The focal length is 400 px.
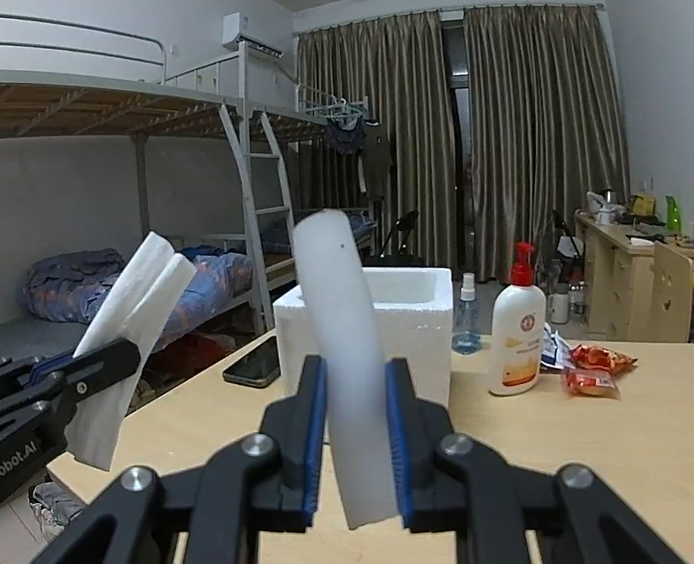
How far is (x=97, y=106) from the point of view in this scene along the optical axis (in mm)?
1480

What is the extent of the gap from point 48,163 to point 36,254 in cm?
52.8

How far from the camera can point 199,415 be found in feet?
1.53

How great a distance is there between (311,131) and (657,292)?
2820mm

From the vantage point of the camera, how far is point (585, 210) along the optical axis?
9.992 feet

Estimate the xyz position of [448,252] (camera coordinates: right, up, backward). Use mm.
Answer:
(968, 280, -3737)

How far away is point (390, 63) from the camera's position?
3526mm

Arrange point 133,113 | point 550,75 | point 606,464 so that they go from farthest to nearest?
1. point 550,75
2. point 133,113
3. point 606,464

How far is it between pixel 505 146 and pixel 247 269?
100.51 inches

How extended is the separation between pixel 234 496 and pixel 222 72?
3.60m

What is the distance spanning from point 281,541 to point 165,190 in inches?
111.05

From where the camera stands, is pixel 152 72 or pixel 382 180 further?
pixel 382 180

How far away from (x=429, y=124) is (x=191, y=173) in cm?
219.6

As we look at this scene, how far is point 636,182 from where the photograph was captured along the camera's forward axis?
103.88 inches

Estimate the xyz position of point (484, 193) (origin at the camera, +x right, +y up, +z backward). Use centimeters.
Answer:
(125.2, 80.4, -346.1)

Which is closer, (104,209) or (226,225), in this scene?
(104,209)

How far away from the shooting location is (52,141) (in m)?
1.77

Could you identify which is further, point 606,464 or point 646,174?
point 646,174

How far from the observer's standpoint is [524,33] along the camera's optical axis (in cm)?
293.3

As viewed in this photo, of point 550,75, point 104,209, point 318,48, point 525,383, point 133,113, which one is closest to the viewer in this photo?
point 525,383

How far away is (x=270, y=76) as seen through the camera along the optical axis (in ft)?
11.86

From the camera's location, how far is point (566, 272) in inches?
109.89

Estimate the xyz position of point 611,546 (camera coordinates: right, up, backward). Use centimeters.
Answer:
(4.7, -4.9, -4.9)
